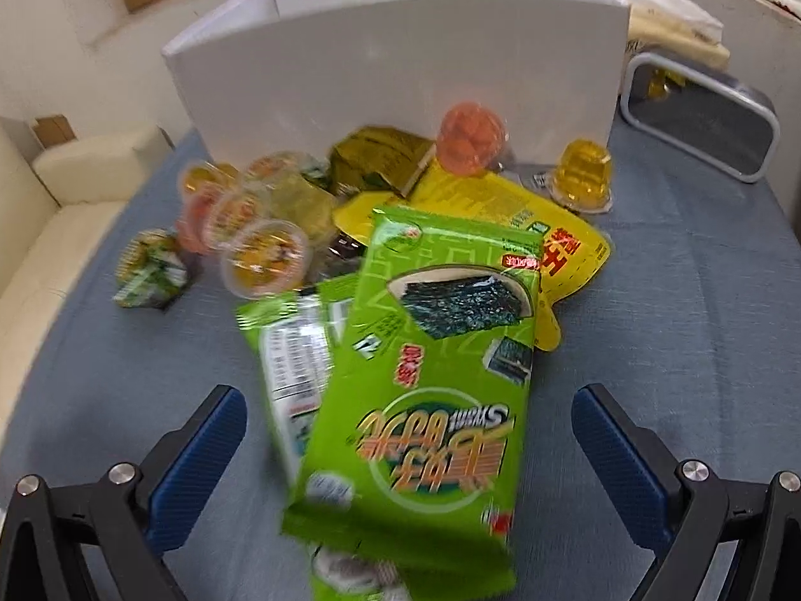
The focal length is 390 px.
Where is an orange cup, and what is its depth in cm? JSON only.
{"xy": [471, 135], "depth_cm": 19.9}
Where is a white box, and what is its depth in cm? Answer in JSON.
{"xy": [401, 59], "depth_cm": 18.9}
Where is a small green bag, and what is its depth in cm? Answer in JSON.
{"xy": [153, 275], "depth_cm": 19.5}
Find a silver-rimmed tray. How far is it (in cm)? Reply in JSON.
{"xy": [700, 116], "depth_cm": 24.0}
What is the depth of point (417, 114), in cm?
21.7
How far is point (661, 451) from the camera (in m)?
0.070
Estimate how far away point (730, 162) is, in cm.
21.1
